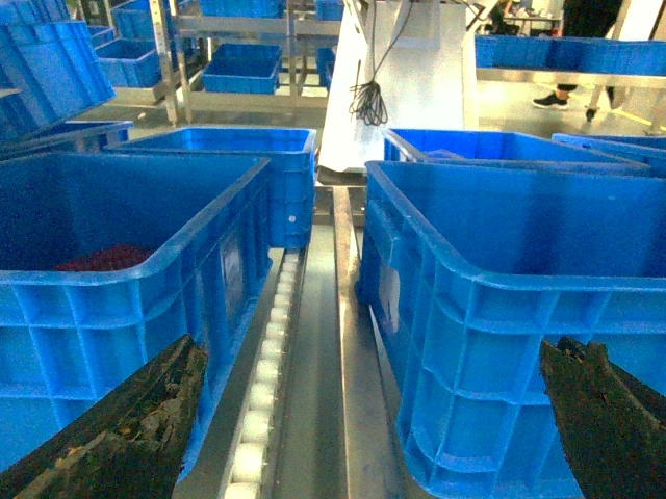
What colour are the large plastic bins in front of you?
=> The large plastic bins are blue.
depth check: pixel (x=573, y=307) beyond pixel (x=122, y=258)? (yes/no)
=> no
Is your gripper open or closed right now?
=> It is open.
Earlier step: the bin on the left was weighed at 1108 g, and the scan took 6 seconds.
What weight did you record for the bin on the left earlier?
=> The bin on the left was recorded at 1108 g.
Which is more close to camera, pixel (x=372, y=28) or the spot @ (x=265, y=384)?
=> the spot @ (x=265, y=384)
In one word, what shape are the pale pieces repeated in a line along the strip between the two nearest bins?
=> Round
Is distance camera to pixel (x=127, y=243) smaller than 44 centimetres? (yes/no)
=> no
